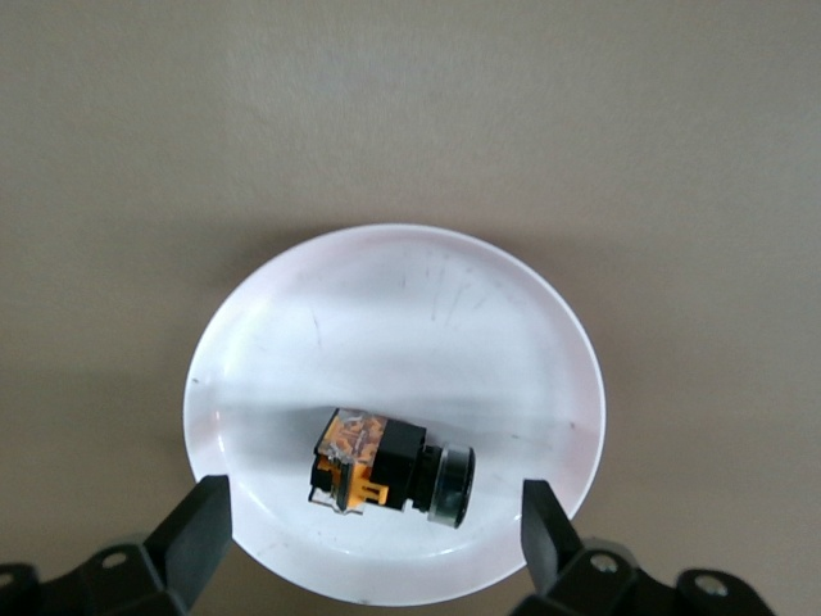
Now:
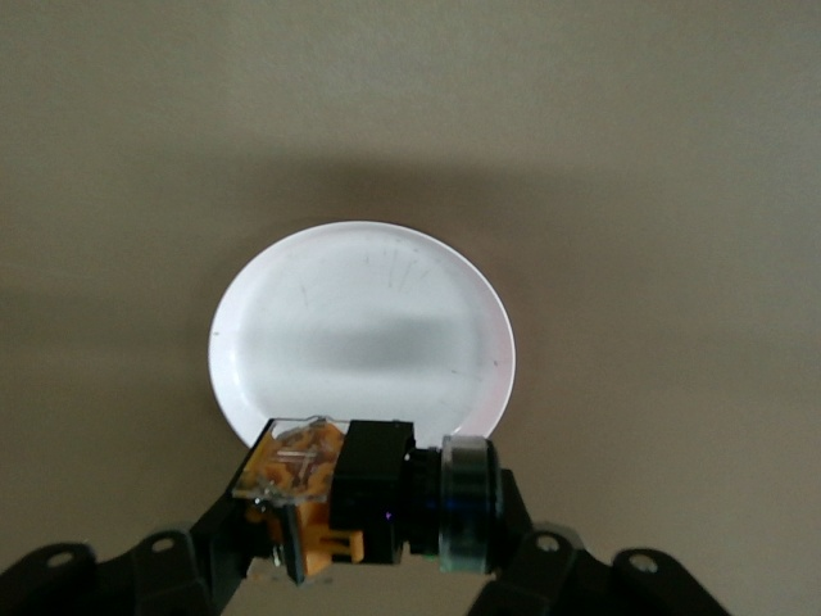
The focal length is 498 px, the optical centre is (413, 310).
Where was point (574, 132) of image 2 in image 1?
[680, 113]
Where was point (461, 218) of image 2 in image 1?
[529, 227]
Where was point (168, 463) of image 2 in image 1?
hidden
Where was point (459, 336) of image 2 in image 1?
[524, 388]
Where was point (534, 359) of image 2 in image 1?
[622, 419]
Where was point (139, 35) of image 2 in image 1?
out of view
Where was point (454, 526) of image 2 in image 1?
moved
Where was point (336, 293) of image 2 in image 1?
[361, 328]
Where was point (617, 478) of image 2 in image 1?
hidden
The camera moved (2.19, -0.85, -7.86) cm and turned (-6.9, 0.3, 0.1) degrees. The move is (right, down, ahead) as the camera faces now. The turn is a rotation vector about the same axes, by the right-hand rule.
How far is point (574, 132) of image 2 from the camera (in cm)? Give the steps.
Match in image 1: (680, 113)
Lens distortion: small
Corrected for the turn = (680, 113) rotated by (6.9, -0.3, -0.1) degrees = (692, 40)
Parallax in x = 692 - 574 = 118 px
Pixels from centre = 692 - 413 = 279 px
Depth = (focal length * move right - pixels from centre * move ahead) / parallax = (498 * 2.19 - 279 * (-7.86)) / 118 = (1090.62 - (-2192.94)) / 118 = 3283.56 / 118 = 27.8 cm
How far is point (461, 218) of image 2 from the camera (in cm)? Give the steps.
Match in image 1: (529, 227)
Lens distortion: small
Corrected for the turn = (529, 227) rotated by (6.9, -0.3, -0.1) degrees = (529, 164)
Parallax in x = 529 - 461 = 68 px
Pixels from centre = 529 - 413 = 116 px
Depth = (focal length * move right - pixels from centre * move ahead) / parallax = (498 * 2.19 - 116 * (-7.86)) / 68 = (1090.62 - (-911.76)) / 68 = 2002.38 / 68 = 29.4 cm
